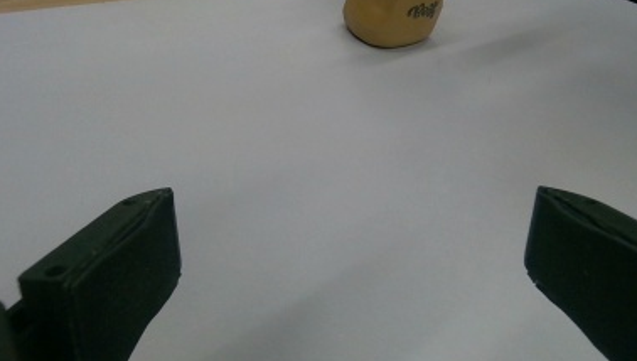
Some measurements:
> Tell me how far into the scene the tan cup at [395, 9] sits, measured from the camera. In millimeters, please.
About 290 millimeters from the camera.
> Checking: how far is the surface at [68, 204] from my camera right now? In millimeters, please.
It's about 171 millimeters away.
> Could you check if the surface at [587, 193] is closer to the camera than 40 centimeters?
yes
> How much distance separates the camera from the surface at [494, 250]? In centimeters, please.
Its depth is about 18.1 centimeters.
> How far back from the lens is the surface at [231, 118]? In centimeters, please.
Maybe 22.8 centimeters.
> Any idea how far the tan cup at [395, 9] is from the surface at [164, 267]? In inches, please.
roughly 10.9 inches
